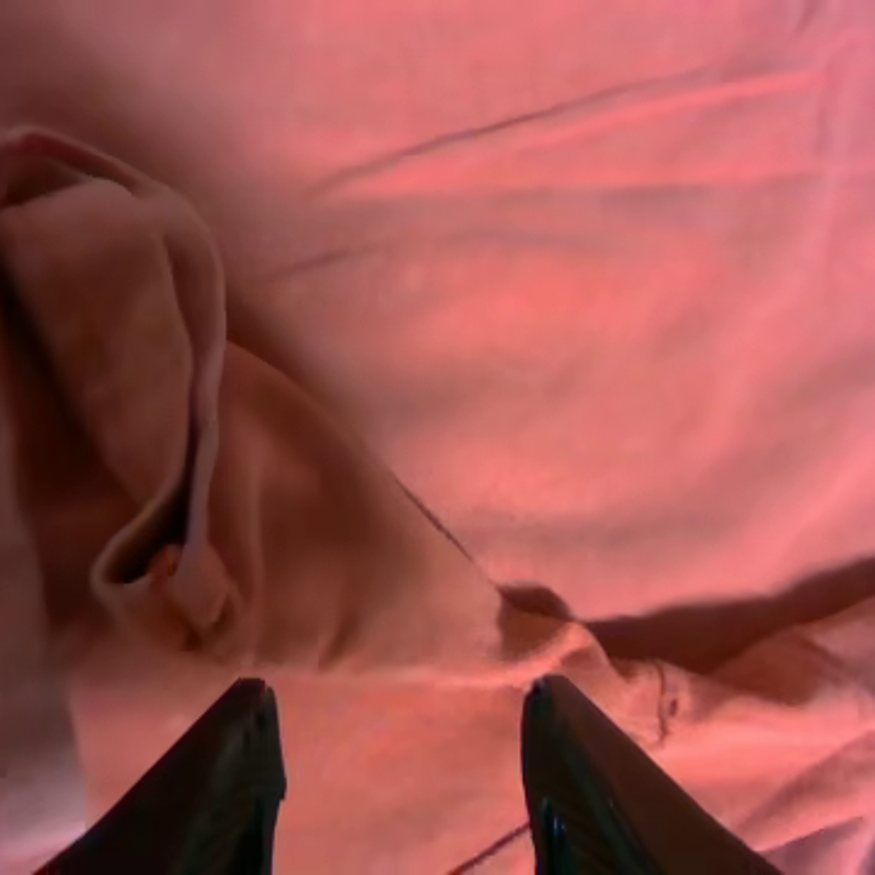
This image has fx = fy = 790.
Query: Is it a move to the right to line the TCP up with the coral cloth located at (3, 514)? (Y/N)
Result: N.
Query: Work out whether, in its camera frame, the gripper shifts up or down to point straight at the coral cloth.
Result: Up.
